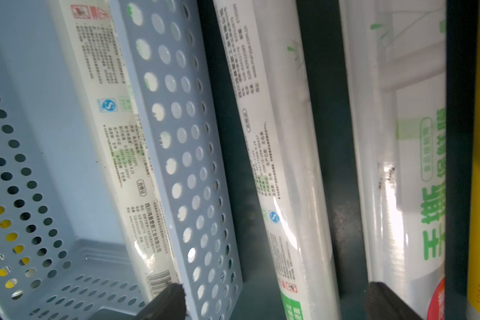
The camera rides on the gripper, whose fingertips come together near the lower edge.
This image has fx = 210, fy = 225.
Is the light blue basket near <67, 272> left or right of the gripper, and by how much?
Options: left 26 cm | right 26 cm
left 26 cm
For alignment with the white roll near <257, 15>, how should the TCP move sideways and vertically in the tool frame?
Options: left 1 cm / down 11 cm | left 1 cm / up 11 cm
left 1 cm / up 11 cm
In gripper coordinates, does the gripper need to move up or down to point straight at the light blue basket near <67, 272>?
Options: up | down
down
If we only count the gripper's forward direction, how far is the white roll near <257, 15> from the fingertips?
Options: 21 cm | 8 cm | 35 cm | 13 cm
8 cm
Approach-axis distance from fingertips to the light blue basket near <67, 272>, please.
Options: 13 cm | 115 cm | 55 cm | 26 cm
13 cm
